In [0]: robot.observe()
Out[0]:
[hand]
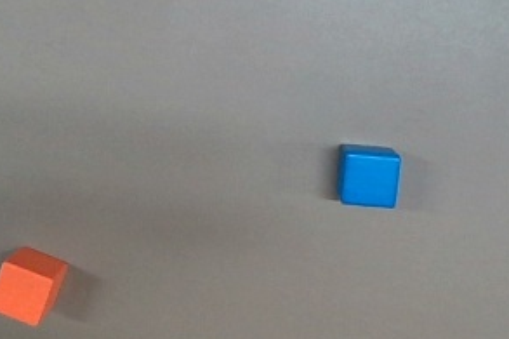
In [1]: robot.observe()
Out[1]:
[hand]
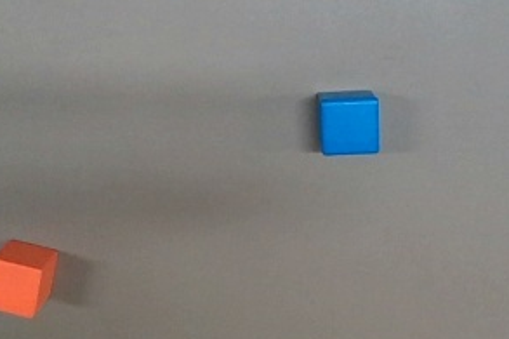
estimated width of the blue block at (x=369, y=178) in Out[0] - 0.06 metres
